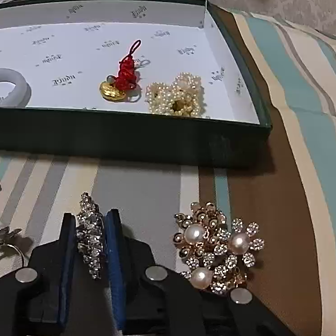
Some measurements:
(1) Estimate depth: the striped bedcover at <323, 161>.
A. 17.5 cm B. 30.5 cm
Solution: A
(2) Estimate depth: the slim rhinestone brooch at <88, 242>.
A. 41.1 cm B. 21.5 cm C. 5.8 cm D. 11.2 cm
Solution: D
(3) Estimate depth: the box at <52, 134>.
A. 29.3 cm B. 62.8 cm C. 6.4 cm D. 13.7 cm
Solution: D
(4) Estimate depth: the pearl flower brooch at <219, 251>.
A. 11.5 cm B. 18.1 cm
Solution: A
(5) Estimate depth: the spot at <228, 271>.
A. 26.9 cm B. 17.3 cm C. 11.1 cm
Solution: C
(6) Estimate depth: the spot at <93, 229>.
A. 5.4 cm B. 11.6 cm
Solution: B
